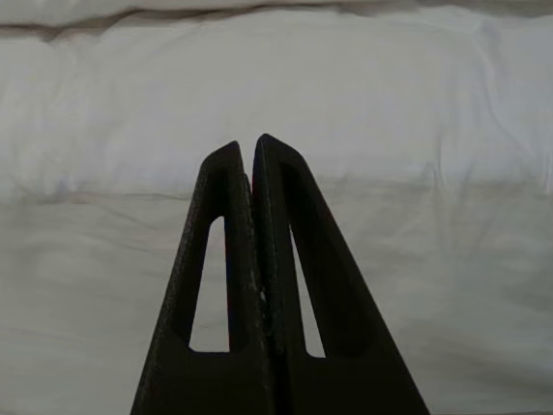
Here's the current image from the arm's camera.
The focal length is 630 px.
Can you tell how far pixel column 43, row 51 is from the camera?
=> Approximately 42 cm.
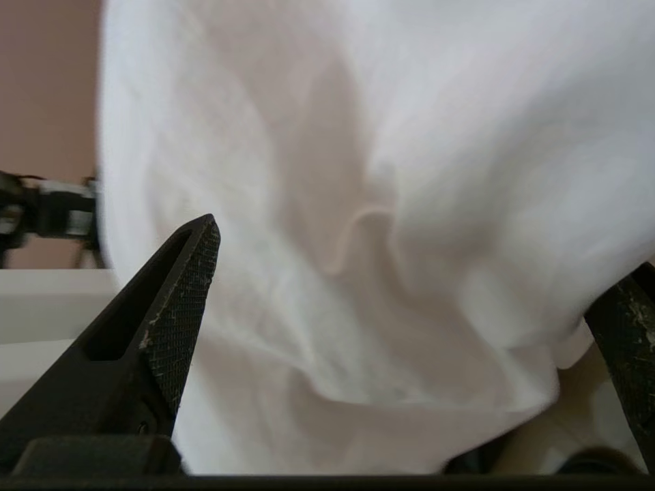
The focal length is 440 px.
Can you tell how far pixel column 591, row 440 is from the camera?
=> Approximately 66 cm.
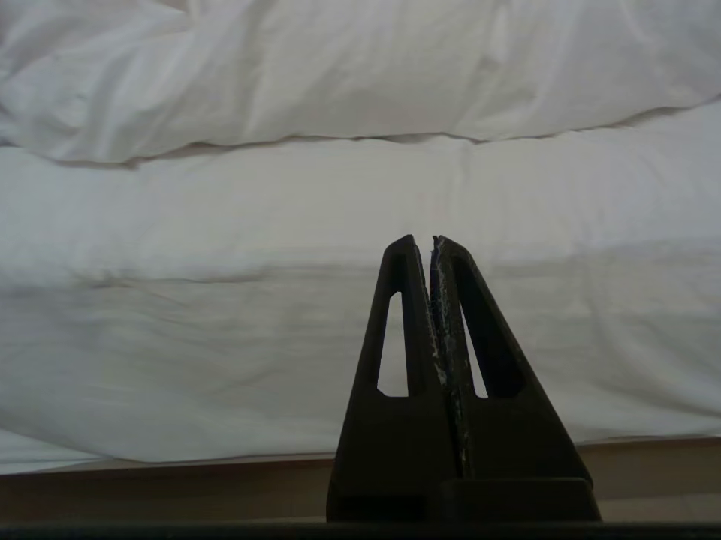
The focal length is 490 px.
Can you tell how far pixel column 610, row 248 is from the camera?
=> Approximately 38 cm.
